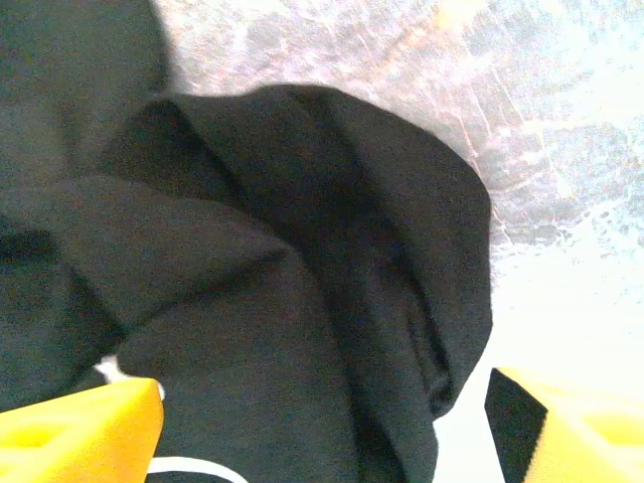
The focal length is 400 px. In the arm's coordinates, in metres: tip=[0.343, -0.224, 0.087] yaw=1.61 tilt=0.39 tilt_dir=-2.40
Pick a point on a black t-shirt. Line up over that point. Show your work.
Black t-shirt: pixel (301, 281)
Going straight down, the gripper lands at: (368, 299)
Offset right in the picture ≈ -0.012 m
Offset up in the picture ≈ 0.019 m
Picture right, in the arm's axes = (cos(yaw), sin(yaw)) = (cos(1.61), sin(1.61)) = (-0.039, 0.999)
Picture up, in the arm's axes = (-sin(yaw), cos(yaw)) = (-0.999, -0.039)
Move = offset right · picture right + offset up · picture up = -0.012 · (-0.039, 0.999) + 0.019 · (-0.999, -0.039) = (-0.019, -0.013) m
Goal = tip + move = (0.343, -0.224) + (-0.019, -0.013) = (0.324, -0.237) m
Length of the move = √((-0.019)² + (-0.013)²) = 0.023 m
Lined up already (within 0.02 m)? 0.023 ≥ 0.02, so no
